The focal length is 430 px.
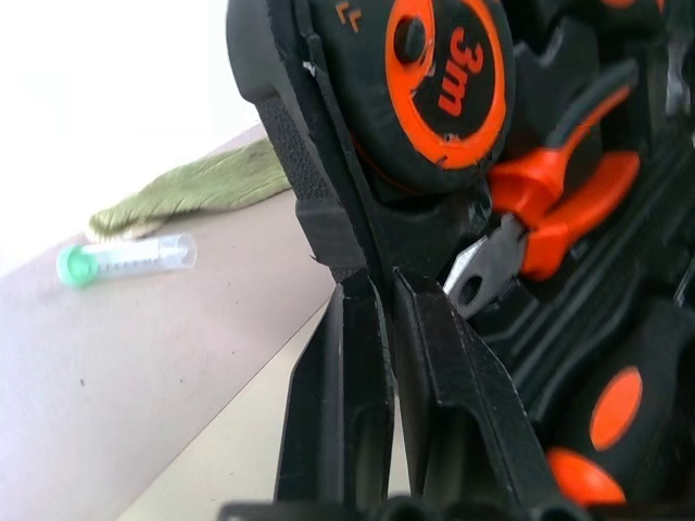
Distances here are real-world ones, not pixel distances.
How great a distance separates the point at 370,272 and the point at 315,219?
0.02m

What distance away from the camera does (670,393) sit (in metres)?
0.12

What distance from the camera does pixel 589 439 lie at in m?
0.11

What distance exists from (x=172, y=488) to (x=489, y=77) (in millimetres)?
161

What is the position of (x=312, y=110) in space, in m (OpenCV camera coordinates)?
(-0.007, -0.029, 0.080)

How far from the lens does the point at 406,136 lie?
0.09m

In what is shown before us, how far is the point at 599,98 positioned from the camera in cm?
13.8

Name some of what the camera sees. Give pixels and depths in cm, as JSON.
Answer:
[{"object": "tape measure", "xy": [433, 76], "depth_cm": 9.4}]

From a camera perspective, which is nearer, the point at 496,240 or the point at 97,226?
the point at 496,240

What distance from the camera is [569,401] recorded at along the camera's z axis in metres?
0.12

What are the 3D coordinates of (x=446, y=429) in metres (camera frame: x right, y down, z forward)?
(0.014, 0.024, 0.061)

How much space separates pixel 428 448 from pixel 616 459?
6.8 cm

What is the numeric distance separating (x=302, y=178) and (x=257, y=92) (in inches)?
0.76

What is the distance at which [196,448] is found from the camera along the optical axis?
0.16 metres

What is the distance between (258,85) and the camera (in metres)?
0.08

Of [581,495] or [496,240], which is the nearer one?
[581,495]

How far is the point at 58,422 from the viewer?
18.3 centimetres

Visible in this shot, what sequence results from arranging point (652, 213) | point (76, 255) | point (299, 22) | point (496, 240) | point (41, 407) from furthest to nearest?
1. point (76, 255)
2. point (41, 407)
3. point (652, 213)
4. point (496, 240)
5. point (299, 22)
